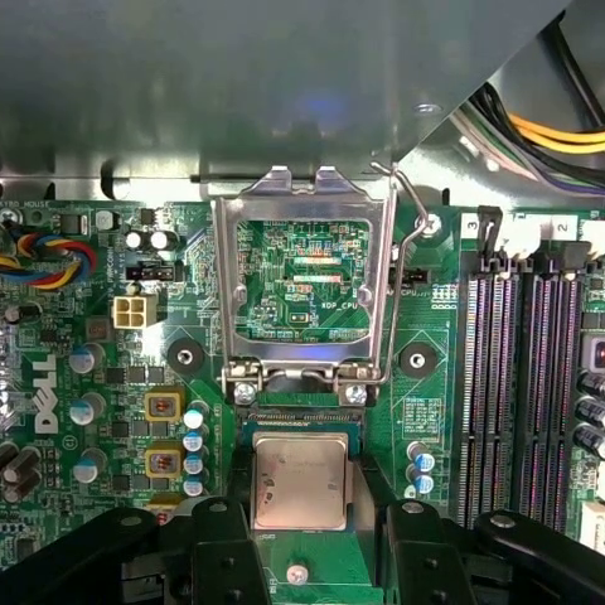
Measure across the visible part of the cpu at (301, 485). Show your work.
Real size ≈ 3.1 cm
Endpoints: (301, 529), (303, 432)
Size in pixels = √((303 - 301)² + (529 - 432)²) = 97 px
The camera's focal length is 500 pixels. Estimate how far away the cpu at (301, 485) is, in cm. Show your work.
Depth = focal length · real size / size in pixels = 500 · 3.1 / 97 = 16.0 cm
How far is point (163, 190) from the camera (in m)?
0.162
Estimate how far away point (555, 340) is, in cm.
15.6
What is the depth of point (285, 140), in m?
0.111
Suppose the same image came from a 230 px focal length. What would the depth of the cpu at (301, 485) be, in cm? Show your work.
Depth = focal length · real size / size in pixels = 230 · 3.1 / 97 = 7.4 cm
